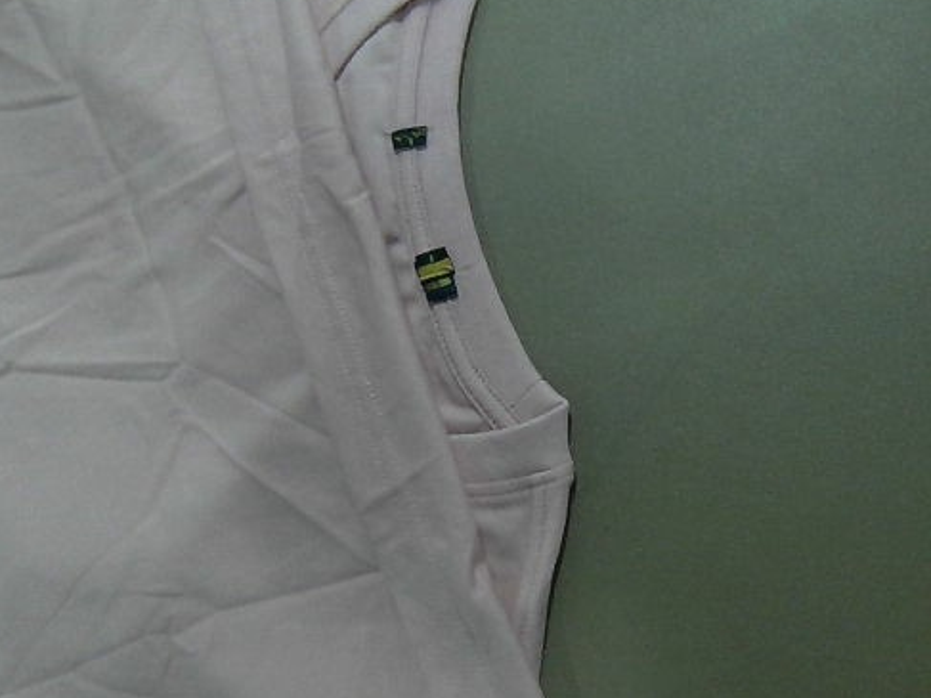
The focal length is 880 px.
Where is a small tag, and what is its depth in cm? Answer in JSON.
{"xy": [436, 274], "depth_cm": 29.6}
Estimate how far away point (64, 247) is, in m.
0.326
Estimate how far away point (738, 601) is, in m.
0.265
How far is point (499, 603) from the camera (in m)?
0.275
